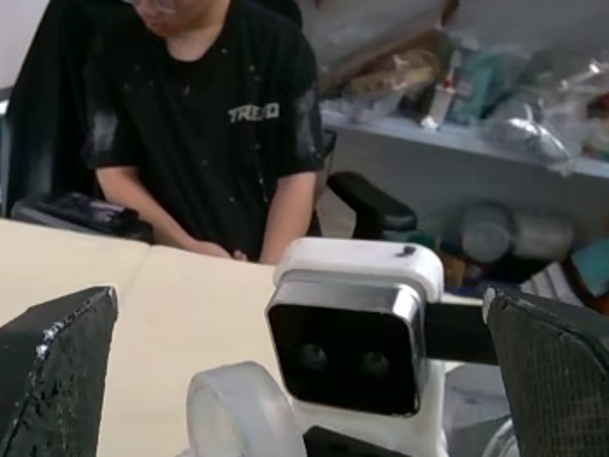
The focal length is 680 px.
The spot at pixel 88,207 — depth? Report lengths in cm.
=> 101.1cm
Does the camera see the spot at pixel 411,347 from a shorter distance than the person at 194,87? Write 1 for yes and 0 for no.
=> 1
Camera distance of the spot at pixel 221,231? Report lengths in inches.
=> 46.4in
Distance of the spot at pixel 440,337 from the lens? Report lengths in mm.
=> 181mm
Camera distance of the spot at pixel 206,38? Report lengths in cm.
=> 109.0cm
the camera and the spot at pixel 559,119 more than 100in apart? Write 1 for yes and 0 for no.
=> 0
